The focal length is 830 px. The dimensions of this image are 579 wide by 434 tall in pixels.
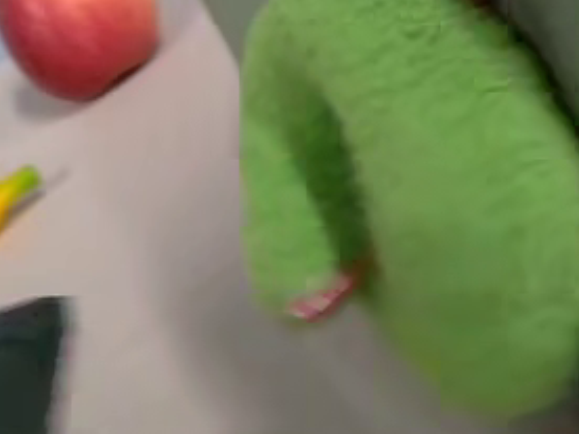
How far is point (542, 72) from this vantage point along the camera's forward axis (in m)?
0.09

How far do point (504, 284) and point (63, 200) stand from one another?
0.33 meters

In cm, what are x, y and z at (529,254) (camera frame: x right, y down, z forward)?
(2.5, 0.4, 8.7)

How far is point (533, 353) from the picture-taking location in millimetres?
90

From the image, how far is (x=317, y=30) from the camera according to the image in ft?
0.34

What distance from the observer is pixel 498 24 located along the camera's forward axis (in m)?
0.10

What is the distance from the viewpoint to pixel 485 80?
0.09 m

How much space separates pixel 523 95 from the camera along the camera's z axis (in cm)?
9.0

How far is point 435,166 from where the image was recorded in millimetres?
90

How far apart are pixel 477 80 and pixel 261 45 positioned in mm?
34

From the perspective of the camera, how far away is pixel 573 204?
87 mm

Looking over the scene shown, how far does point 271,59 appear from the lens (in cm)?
11.2

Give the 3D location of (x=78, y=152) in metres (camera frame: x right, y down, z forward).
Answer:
(-0.108, -0.033, 0.420)

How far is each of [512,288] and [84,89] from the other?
0.39m

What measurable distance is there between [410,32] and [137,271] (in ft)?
0.73

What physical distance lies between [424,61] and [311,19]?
0.02 meters

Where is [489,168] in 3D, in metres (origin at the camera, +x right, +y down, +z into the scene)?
(0.021, -0.005, 0.087)
